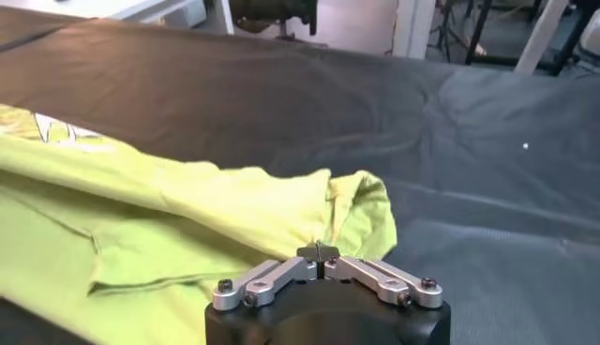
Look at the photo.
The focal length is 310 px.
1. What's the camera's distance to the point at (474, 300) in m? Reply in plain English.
The point at (474, 300) sits 0.235 metres from the camera.
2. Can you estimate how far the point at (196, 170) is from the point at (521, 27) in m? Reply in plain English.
The actual distance between the point at (521, 27) and the point at (196, 170) is close to 3.046 metres.
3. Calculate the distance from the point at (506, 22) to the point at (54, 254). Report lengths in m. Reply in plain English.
The distance separating the point at (506, 22) and the point at (54, 254) is roughly 3.219 metres.
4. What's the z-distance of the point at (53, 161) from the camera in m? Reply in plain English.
Looking through the camera, the point at (53, 161) is about 0.281 metres away.
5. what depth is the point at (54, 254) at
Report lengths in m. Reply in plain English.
Looking through the camera, the point at (54, 254) is about 0.263 metres away.
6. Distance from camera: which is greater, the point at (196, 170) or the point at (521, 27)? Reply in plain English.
Out of the point at (196, 170) and the point at (521, 27), the one further from the camera is the point at (521, 27).
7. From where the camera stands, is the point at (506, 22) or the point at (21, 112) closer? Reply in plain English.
Of the point at (506, 22) and the point at (21, 112), the lower depth value goes to the point at (21, 112).
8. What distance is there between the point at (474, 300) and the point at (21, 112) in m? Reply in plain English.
The point at (474, 300) and the point at (21, 112) sit about 0.542 metres from each other.
